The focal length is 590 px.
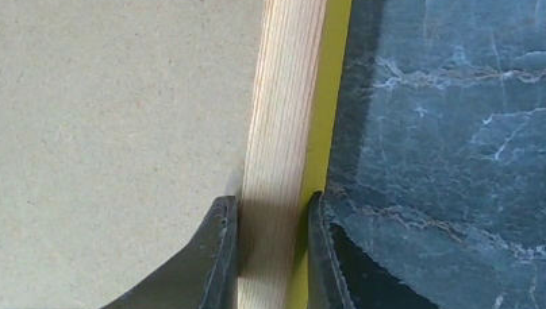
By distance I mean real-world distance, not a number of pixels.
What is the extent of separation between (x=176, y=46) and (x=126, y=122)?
2.7 centimetres

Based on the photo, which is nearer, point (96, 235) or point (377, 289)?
point (377, 289)

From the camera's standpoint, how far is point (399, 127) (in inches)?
5.59

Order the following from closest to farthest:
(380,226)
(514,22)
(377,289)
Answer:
(377,289)
(514,22)
(380,226)

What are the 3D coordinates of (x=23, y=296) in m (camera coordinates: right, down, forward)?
(-0.082, 0.046, 0.193)

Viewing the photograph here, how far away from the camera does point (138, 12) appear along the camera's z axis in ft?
0.517

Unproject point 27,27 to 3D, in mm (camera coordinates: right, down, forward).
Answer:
(-72, -37, 172)

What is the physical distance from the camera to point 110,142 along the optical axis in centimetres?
16.9

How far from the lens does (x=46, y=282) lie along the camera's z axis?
188 millimetres

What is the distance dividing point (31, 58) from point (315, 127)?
90 millimetres

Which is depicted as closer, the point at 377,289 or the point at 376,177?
the point at 377,289

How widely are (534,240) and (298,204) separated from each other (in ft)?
0.184

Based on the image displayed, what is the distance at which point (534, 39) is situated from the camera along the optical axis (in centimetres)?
12.7

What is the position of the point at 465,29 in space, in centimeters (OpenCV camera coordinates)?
(4.4, -2.9, 13.2)

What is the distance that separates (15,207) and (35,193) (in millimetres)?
10

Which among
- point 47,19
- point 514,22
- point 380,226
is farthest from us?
point 47,19

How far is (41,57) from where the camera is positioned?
172 mm

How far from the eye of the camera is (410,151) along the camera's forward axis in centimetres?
14.2

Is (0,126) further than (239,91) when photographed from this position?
Yes

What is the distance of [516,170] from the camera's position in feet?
0.438

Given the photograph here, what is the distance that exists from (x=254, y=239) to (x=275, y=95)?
1.44 inches

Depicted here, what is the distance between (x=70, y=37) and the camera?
0.167 metres
